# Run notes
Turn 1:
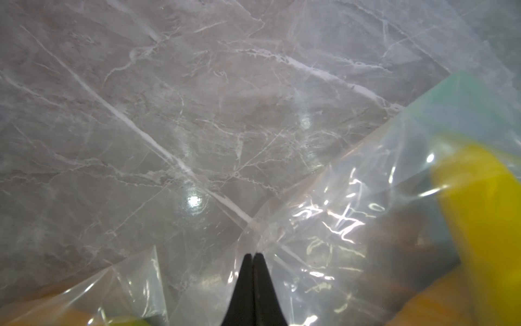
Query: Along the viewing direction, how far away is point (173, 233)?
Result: 5.6 inches
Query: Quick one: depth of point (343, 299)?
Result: 5.1 inches
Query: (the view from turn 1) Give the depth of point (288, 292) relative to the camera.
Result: 5.2 inches
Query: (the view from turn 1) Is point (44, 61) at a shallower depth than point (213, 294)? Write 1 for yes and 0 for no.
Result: 0
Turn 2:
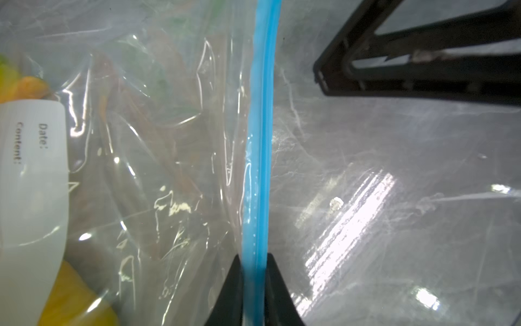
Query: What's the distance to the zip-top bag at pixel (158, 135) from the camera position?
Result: 5.4 inches
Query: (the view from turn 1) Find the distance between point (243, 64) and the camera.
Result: 6.0 inches
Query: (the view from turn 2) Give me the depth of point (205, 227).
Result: 5.1 inches
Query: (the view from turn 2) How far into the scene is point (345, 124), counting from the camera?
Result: 5.2 inches
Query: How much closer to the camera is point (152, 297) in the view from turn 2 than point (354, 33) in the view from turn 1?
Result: 0.9 inches
